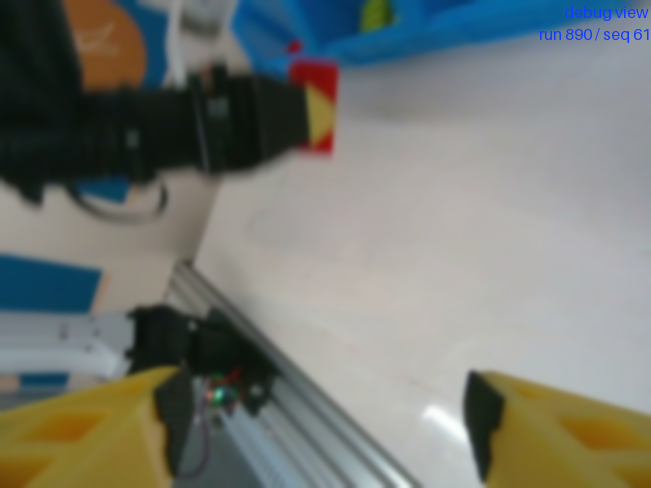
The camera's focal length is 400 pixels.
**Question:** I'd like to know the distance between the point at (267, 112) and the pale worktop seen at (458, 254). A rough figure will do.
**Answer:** ~193 mm

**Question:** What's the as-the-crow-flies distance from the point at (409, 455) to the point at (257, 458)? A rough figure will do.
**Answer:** ~226 mm

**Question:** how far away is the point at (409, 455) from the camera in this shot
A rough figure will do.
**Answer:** ~324 mm

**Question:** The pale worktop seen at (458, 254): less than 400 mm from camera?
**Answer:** Yes

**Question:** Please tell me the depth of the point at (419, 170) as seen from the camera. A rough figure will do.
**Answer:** ~383 mm

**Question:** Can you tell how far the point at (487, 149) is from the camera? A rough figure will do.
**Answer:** ~333 mm

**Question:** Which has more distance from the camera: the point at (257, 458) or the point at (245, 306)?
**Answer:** The point at (245, 306)

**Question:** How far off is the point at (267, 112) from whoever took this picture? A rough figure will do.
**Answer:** ~242 mm

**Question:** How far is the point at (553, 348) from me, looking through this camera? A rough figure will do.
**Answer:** ~263 mm

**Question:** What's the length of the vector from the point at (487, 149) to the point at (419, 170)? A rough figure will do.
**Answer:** ~68 mm

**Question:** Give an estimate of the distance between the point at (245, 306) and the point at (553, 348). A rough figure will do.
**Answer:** ~402 mm

